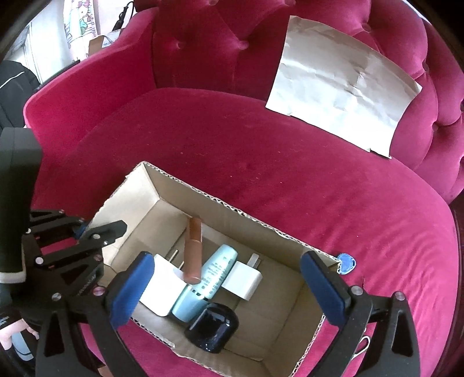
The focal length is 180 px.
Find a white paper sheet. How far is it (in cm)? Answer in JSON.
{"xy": [339, 87], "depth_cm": 26.3}
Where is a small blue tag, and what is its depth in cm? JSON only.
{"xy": [346, 263], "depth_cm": 17.4}
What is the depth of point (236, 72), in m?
0.351
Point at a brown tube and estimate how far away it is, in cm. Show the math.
Location: (192, 249)
Edge pixels: (183, 250), (202, 251)
Size in pixels = sqrt((202 - 183)^2 + (251 - 250)^2) = 19 px
True size ≈ 1.7 cm
Distance = focal length * true size / size in pixels = 180 * 1.7 / 19 = 16.1 cm
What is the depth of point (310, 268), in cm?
9.0
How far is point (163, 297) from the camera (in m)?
0.134
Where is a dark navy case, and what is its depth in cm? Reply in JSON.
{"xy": [211, 328], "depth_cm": 11.6}
